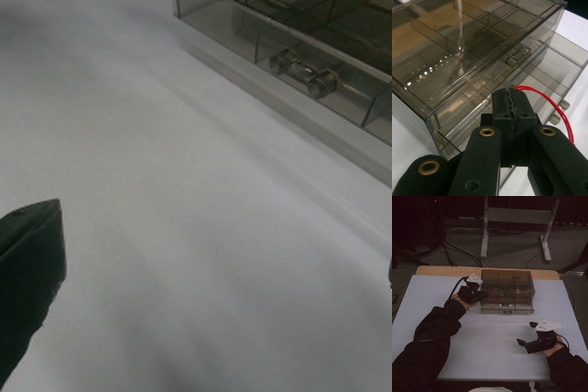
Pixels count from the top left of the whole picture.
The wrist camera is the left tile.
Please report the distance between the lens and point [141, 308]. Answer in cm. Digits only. 15.0
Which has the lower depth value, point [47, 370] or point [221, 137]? point [47, 370]
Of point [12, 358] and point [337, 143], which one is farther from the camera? point [337, 143]
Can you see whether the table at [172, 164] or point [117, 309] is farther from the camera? table at [172, 164]
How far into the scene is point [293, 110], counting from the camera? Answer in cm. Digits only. 23.1
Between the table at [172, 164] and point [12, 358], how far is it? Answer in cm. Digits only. 14.5
